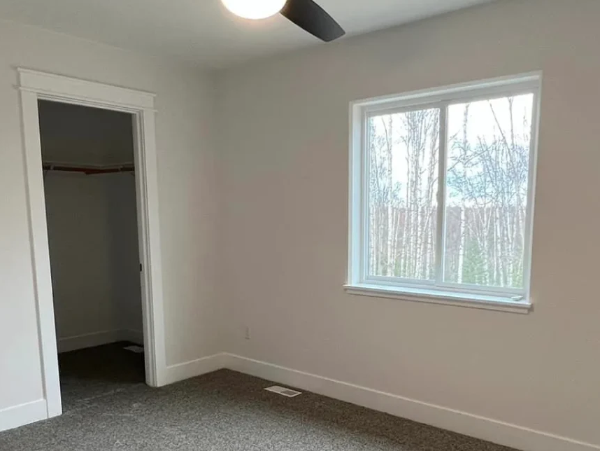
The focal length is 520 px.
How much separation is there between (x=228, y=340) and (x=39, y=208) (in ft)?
6.19

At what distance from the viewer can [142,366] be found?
468cm

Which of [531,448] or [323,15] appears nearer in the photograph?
[323,15]

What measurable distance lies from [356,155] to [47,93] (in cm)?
206

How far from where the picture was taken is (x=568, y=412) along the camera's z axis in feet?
8.77

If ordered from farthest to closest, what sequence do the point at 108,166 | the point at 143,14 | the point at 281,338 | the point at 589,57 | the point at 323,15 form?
1. the point at 108,166
2. the point at 281,338
3. the point at 143,14
4. the point at 589,57
5. the point at 323,15

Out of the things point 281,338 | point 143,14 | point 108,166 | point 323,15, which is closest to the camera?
point 323,15

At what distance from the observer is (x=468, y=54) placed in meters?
3.11

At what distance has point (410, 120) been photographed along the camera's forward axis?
351 cm

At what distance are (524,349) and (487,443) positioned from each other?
0.63 meters

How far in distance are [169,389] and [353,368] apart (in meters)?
1.49

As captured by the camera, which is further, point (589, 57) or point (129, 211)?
point (129, 211)

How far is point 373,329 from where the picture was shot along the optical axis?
357cm

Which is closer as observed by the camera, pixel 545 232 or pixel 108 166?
pixel 545 232

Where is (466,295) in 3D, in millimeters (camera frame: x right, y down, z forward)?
(1045, 453, 3164)

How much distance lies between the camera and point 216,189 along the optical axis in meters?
4.60

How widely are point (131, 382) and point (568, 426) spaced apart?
129 inches

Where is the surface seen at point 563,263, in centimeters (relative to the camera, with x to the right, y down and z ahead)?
(142, 22, 272)

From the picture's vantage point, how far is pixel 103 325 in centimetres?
567

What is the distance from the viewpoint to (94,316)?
5.60m

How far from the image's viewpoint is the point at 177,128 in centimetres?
432

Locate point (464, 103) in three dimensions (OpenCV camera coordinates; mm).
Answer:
(1010, -703, 3238)

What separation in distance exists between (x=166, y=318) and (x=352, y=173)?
1.91 m
